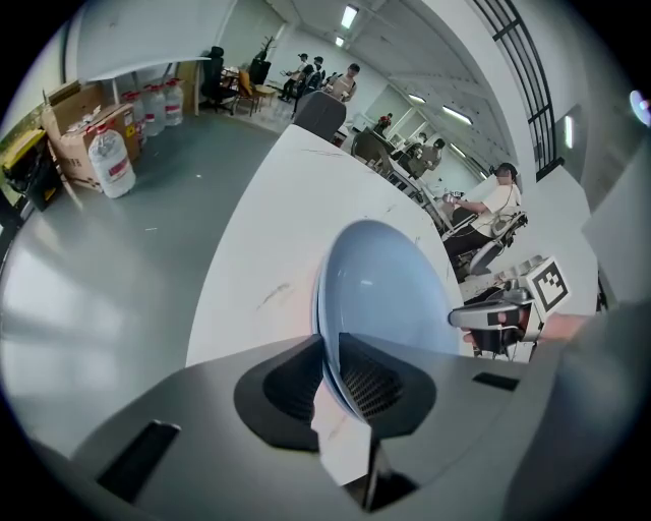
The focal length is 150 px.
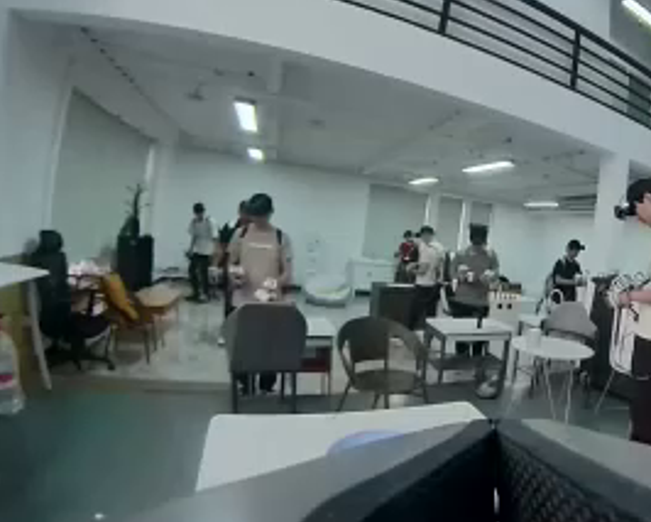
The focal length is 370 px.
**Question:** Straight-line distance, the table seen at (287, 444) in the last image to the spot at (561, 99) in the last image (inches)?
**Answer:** approximately 134.9 inches

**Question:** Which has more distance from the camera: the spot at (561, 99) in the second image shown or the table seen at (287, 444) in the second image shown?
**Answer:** the spot at (561, 99) in the second image shown

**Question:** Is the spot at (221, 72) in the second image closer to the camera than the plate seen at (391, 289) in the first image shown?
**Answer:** no

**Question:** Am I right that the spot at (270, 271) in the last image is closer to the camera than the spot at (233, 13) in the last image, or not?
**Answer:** no

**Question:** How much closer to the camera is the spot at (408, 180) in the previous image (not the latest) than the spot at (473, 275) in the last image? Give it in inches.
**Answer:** 51.4 inches

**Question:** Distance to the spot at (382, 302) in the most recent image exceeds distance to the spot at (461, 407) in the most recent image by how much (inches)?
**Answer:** approximately 159.4 inches

